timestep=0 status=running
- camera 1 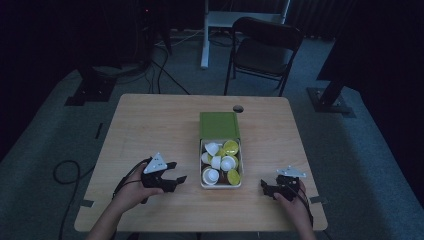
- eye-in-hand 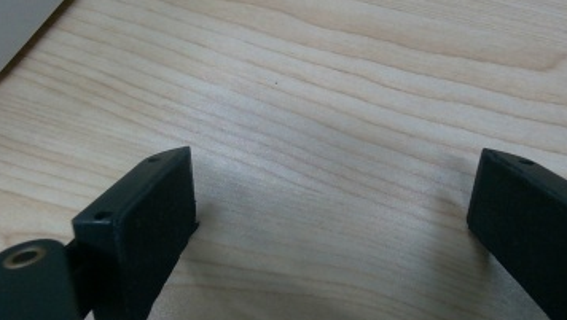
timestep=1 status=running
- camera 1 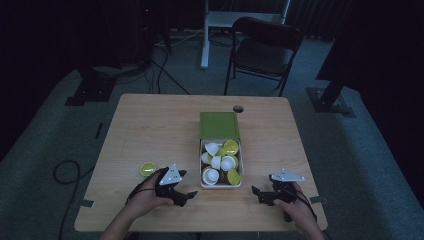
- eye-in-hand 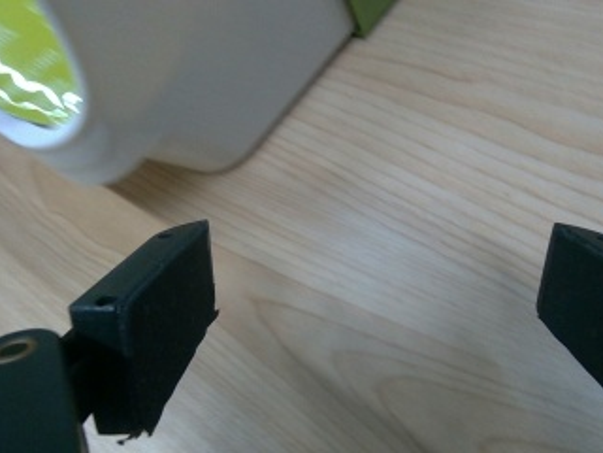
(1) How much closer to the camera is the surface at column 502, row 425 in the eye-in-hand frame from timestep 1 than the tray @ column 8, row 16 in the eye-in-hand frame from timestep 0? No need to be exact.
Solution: 1 inch
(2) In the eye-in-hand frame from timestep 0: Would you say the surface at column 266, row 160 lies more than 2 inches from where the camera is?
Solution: yes
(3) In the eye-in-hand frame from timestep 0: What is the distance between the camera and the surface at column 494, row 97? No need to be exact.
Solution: 5 inches
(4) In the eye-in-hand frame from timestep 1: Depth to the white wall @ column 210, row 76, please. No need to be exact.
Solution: 5 inches
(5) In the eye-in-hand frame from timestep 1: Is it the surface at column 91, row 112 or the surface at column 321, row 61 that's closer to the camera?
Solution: the surface at column 91, row 112
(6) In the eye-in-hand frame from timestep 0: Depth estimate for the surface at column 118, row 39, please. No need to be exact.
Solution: 5 inches
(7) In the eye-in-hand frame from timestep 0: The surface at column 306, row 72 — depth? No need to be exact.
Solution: 5 inches
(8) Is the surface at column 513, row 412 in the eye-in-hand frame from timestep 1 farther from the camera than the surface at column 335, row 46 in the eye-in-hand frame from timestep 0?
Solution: no
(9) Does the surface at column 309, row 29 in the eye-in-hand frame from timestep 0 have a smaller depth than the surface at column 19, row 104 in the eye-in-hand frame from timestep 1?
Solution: no
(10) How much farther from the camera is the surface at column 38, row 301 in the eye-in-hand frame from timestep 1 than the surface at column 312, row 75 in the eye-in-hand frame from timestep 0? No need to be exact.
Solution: 1 inch
